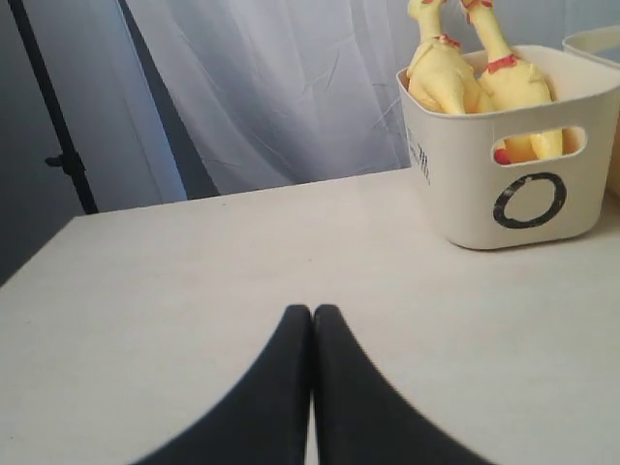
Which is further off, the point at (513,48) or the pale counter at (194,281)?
The point at (513,48), it's more distant.
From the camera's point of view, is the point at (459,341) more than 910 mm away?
no
